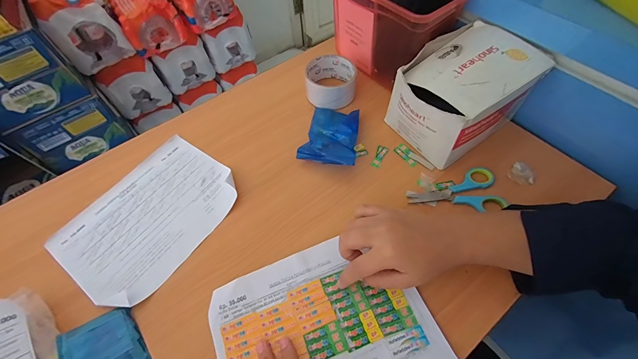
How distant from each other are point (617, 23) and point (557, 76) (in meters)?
0.073

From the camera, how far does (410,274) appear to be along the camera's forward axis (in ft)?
0.909

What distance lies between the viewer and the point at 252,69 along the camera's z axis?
142.6cm

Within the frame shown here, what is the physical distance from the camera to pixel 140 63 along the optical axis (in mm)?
1084

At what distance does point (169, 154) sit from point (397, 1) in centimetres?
38.2

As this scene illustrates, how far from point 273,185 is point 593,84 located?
42.0 cm

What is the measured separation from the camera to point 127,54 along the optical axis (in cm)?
104.1

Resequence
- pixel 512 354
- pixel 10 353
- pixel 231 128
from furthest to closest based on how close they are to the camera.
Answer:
pixel 512 354 → pixel 231 128 → pixel 10 353

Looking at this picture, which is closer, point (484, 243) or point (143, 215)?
point (484, 243)

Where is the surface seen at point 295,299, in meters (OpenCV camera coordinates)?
(-0.026, 0.132, 0.317)

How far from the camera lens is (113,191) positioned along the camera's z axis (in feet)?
1.342

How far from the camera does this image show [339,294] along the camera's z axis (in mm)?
318

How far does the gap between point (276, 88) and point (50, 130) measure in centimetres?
93.4

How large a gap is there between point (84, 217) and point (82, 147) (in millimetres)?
858

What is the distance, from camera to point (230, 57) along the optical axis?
51.77 inches

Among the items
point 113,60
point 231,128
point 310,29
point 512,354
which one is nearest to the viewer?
point 231,128

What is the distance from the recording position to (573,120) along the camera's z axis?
0.399 m

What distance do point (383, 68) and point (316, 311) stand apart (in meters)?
0.379

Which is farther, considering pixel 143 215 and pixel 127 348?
pixel 143 215

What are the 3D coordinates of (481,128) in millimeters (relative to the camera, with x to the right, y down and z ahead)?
(202, -63, 361)

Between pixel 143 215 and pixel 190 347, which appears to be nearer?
pixel 190 347

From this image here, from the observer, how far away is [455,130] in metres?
0.338

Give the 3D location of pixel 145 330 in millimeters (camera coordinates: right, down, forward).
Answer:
(-185, 161, 310)
